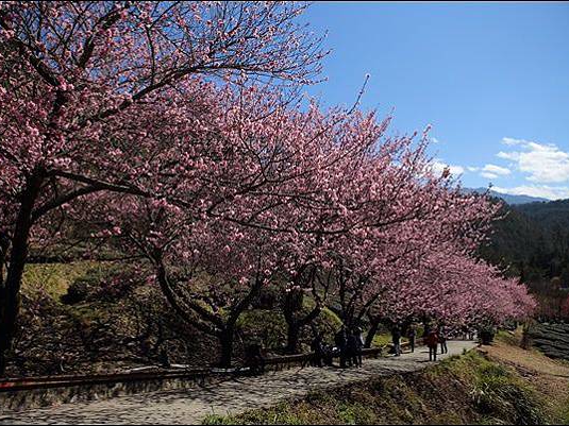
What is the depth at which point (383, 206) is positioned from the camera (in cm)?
1193

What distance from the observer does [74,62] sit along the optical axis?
8.30m

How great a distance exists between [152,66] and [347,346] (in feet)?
38.3

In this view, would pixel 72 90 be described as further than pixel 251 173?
No

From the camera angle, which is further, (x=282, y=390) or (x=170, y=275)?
(x=170, y=275)

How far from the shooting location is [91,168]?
30.8 feet

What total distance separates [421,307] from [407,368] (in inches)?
101

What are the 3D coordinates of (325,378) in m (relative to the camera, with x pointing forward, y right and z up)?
(13.60, 1.12, -4.51)

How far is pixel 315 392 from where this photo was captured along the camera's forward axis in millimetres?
11112

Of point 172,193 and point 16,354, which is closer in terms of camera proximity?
point 172,193

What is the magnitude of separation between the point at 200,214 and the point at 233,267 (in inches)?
197

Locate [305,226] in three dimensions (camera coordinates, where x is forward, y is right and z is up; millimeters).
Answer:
(12492, 530, -345)

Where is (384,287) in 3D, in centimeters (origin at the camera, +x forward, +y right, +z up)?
(1744, 347, -259)

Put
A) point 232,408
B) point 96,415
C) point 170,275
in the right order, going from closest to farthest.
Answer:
point 96,415, point 232,408, point 170,275

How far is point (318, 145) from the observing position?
12702mm

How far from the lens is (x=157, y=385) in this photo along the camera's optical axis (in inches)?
405

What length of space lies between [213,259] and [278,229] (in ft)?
17.9

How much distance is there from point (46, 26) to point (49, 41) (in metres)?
0.72

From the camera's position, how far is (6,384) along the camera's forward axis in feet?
24.7

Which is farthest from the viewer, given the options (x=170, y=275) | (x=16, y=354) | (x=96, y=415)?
(x=170, y=275)

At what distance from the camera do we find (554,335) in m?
51.3

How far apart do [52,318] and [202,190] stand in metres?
6.88

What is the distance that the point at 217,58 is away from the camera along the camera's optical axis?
8687 mm
